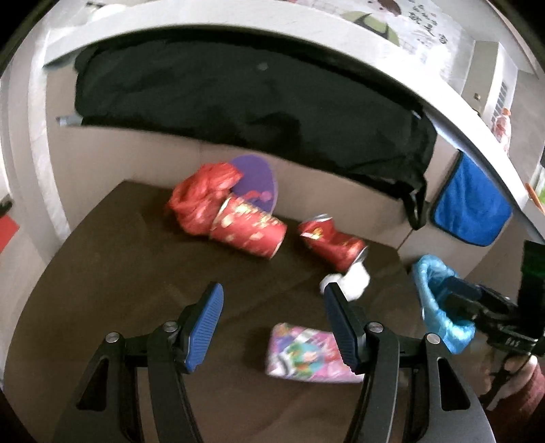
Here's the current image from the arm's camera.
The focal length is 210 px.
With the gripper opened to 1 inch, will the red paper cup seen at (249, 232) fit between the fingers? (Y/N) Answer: N
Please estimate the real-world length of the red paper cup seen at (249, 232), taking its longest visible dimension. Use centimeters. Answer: 8.5 centimeters
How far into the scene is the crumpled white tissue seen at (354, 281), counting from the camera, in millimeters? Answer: 255 millimeters
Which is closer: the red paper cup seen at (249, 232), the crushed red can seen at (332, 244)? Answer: The red paper cup
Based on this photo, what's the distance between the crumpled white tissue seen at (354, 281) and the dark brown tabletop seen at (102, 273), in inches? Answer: 12.6 inches
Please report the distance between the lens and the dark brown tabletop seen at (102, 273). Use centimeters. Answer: 18.6 centimeters
